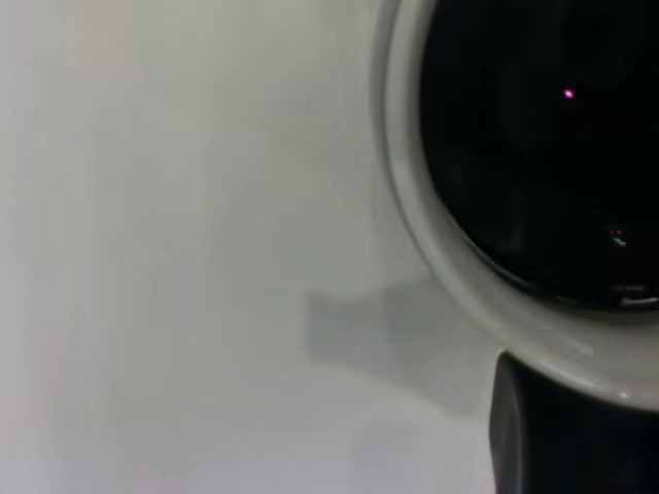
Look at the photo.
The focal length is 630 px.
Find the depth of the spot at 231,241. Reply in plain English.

That's 223 millimetres.

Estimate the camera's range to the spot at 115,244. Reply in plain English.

235 millimetres or so.

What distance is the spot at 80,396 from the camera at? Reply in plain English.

It's about 259 millimetres away.

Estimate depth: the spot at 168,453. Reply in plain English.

About 255 millimetres.

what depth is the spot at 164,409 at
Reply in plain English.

It's 250 millimetres away.

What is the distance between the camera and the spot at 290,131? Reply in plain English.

It's about 208 millimetres away.

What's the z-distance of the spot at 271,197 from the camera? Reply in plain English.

Somewhere near 215 millimetres.

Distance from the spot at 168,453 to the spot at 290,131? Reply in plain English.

Roughly 140 millimetres in a straight line.

